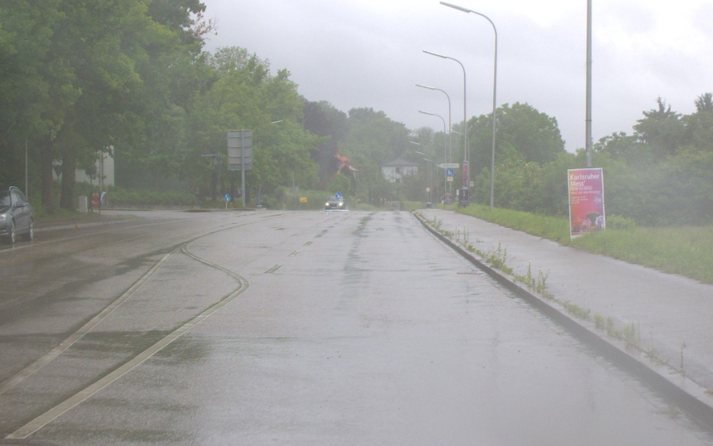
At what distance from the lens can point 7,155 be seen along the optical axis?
200 feet

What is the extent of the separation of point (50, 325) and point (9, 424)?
6.59 m

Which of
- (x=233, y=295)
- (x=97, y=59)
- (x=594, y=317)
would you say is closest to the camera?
(x=594, y=317)

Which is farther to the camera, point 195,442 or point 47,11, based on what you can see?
point 47,11

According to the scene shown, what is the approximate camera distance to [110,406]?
1054 cm

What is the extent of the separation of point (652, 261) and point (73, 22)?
26.9m

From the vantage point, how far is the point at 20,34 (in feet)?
136

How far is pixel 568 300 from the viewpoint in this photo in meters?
18.6

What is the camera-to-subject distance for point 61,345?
1439 cm

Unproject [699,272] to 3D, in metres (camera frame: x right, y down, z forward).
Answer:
(4.88, 0.69, 22.02)

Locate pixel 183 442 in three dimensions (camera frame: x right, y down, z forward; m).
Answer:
(-1.02, 1.28, 9.18)

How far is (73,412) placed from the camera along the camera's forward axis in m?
10.4

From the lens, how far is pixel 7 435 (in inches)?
374

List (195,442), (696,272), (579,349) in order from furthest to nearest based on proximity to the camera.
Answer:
(696,272)
(579,349)
(195,442)

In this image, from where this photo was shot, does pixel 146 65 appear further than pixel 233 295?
Yes

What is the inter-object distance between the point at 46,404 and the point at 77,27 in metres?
39.1

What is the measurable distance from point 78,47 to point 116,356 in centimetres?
3574

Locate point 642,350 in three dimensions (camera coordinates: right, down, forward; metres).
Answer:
(2.46, 1.09, 13.36)

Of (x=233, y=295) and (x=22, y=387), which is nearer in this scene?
(x=22, y=387)

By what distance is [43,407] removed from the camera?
10.6 metres

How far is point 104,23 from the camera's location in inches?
1918

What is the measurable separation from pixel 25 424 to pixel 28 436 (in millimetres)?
543

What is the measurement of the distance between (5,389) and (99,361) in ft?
5.88
